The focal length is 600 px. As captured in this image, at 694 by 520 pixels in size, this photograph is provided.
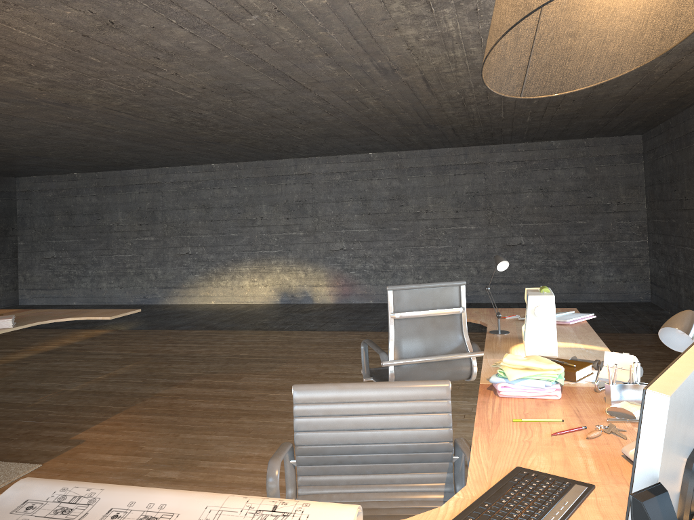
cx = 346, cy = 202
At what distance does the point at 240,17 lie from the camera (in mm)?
3346

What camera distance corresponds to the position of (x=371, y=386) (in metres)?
1.82

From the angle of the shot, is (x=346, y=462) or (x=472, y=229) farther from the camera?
(x=472, y=229)

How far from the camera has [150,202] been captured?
451 inches

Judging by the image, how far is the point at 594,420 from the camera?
5.82ft

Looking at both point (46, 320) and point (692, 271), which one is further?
point (692, 271)

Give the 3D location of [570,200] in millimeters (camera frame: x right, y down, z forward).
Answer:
(3566, -19, 9551)

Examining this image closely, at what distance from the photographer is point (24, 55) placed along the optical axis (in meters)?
3.88

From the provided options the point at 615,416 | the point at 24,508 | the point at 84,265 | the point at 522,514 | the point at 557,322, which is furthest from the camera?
the point at 84,265

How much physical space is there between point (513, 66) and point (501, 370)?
3.94ft

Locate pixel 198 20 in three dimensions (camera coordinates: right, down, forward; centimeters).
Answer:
(-84, -102, 336)

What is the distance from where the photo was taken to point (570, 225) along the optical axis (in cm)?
954

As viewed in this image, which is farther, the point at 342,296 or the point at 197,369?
the point at 342,296

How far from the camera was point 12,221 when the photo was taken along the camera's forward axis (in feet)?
39.7

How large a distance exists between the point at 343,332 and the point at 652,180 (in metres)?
5.14

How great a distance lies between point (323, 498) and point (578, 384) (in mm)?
987

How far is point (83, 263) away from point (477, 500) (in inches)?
467

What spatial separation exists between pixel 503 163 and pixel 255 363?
5726 millimetres

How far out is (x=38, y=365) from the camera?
6.12 m

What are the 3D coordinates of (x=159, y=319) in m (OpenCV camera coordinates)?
(-2.97, 1.86, 9.48)

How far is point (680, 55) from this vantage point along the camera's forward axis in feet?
14.9

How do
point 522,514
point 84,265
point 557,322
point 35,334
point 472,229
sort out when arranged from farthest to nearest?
point 84,265
point 472,229
point 35,334
point 557,322
point 522,514

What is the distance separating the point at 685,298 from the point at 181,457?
21.4 ft
